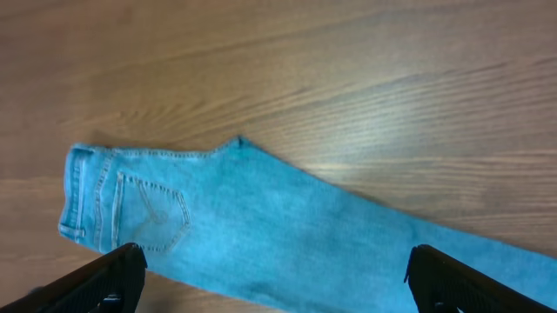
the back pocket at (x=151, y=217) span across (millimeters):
139
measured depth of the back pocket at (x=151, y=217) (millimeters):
500
